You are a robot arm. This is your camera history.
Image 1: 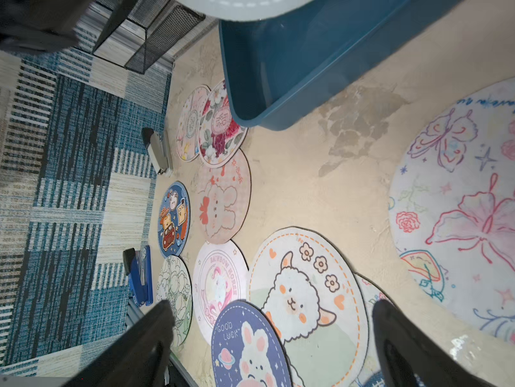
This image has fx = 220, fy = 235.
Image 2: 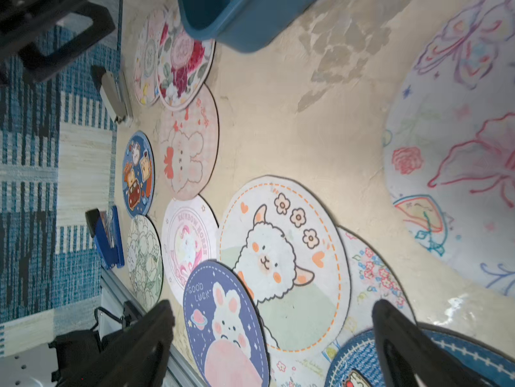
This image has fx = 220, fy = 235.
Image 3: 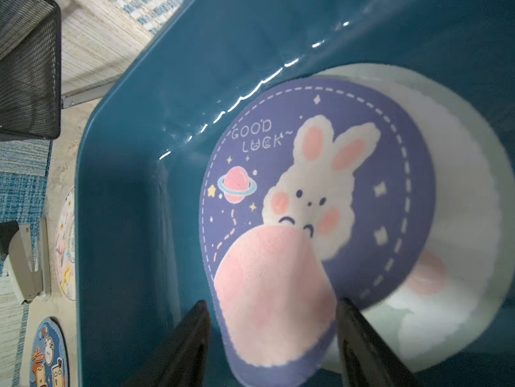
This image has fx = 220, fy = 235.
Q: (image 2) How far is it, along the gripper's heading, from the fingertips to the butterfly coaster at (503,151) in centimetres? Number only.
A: 7
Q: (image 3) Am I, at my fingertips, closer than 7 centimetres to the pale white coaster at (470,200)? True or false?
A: False.
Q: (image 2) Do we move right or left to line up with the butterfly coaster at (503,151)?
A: right
